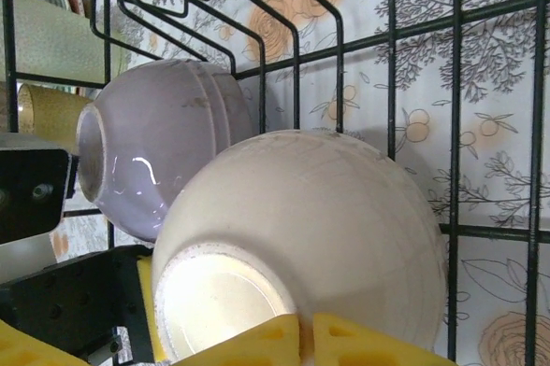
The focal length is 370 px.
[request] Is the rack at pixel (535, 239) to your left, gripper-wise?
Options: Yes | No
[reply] No
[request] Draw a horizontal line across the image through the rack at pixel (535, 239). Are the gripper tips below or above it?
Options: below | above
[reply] below
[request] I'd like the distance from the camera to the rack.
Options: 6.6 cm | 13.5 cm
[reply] 13.5 cm
